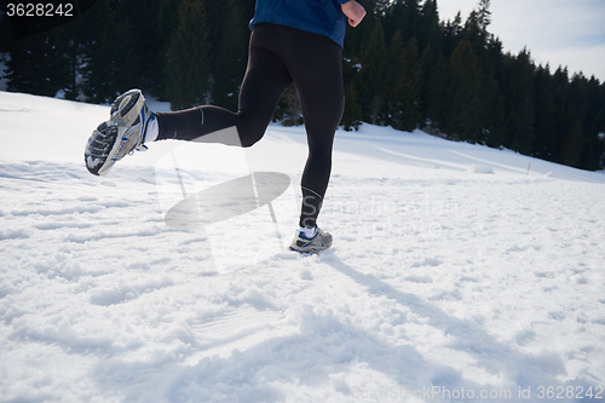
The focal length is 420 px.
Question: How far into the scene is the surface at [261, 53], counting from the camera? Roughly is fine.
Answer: 1.6 m

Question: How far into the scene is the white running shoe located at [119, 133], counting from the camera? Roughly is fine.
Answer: 1.3 m

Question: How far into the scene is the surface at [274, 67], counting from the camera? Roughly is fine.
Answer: 1.6 m

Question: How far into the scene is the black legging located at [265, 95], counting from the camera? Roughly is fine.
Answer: 1.6 m

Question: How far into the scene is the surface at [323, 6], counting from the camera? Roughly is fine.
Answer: 1.4 m

